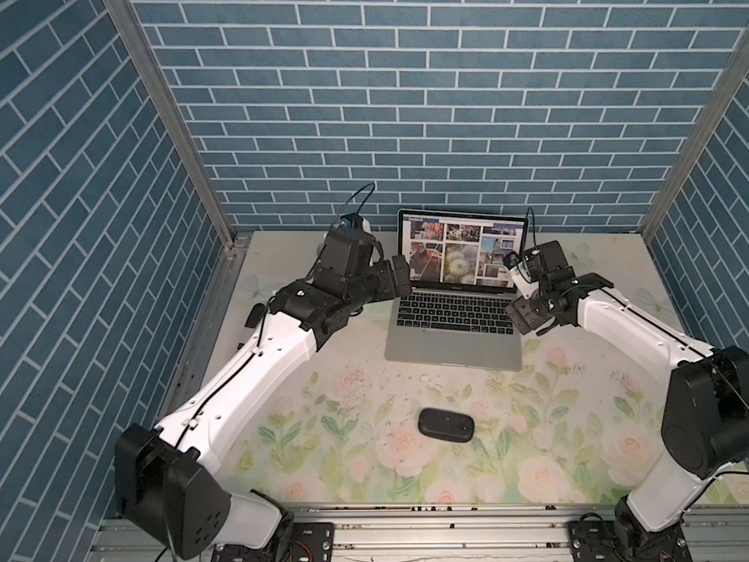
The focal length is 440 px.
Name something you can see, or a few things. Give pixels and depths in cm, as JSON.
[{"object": "black wireless mouse", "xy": [435, 423], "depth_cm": 87.2}]
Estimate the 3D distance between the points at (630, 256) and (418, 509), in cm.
85.1
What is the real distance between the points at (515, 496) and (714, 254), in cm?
68.9
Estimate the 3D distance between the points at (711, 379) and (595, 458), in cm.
40.6
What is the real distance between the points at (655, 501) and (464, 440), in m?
0.349
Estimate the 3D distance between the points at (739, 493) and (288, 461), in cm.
85.1
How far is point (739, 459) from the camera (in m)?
0.508
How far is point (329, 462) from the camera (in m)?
0.844
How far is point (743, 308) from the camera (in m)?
0.894
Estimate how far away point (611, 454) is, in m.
0.861
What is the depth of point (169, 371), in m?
0.989
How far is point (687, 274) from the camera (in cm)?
109.2
